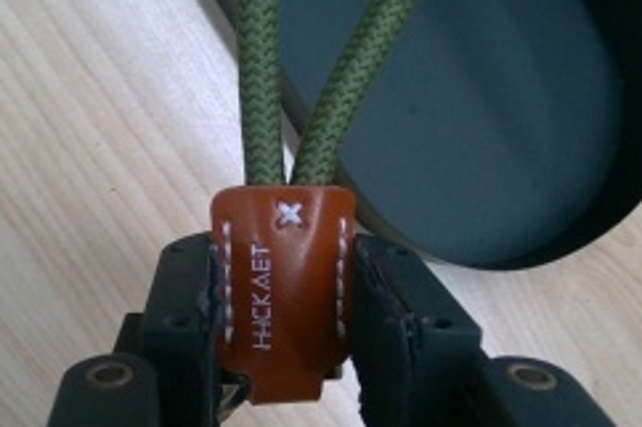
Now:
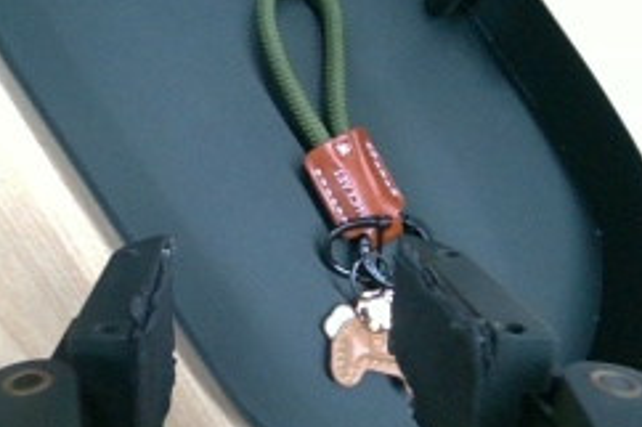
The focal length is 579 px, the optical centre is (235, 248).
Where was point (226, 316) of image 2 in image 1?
hidden
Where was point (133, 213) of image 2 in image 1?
hidden
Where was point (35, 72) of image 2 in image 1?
out of view
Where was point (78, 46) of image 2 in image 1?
out of view
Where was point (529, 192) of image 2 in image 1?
[569, 47]
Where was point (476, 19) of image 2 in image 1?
out of view
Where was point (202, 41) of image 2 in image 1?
out of view
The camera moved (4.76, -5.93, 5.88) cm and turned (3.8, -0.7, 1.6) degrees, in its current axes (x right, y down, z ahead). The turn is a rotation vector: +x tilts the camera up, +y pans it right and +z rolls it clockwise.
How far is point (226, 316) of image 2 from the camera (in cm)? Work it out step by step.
Match in image 1: hidden, so can't triangulate
Depth ≈ 19.8 cm
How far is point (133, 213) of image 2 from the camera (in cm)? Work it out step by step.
Match in image 1: hidden, so can't triangulate
Depth ≈ 19.9 cm
